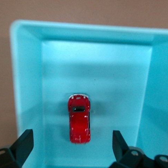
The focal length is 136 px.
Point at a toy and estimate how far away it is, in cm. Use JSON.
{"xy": [79, 118], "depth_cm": 25.4}
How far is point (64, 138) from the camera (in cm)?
31.4
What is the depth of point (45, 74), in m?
0.276
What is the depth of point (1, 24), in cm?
24.9
